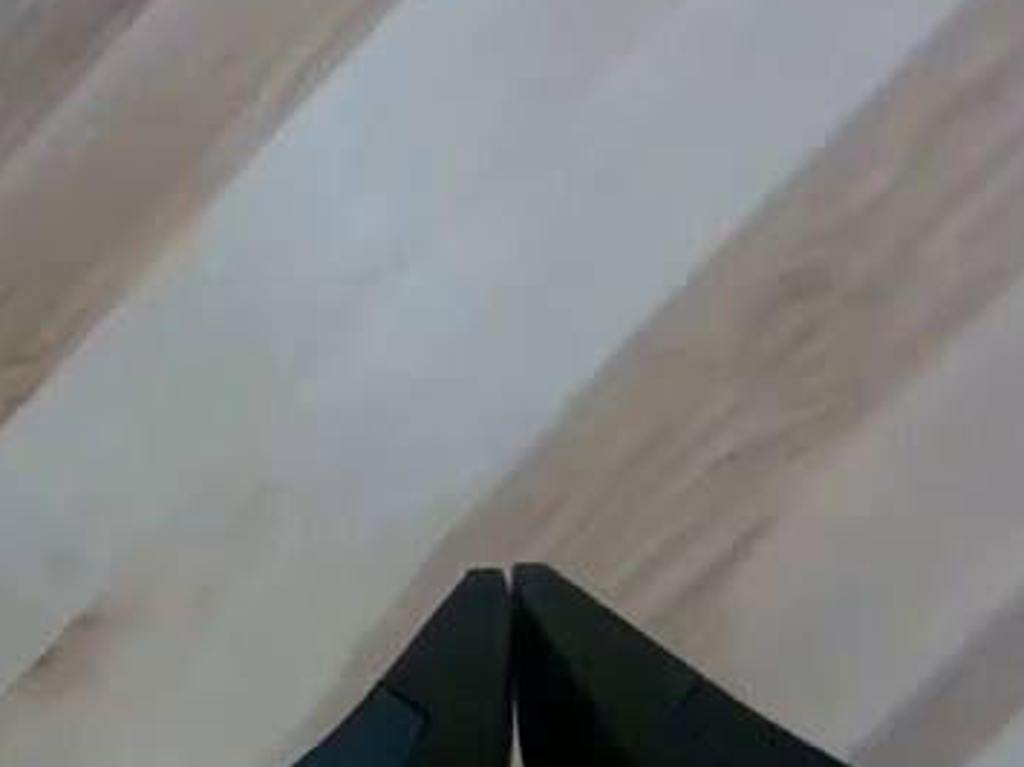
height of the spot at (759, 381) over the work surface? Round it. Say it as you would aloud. zero centimetres
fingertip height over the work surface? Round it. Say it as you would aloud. nine centimetres
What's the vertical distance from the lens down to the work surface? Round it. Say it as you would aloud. twenty centimetres
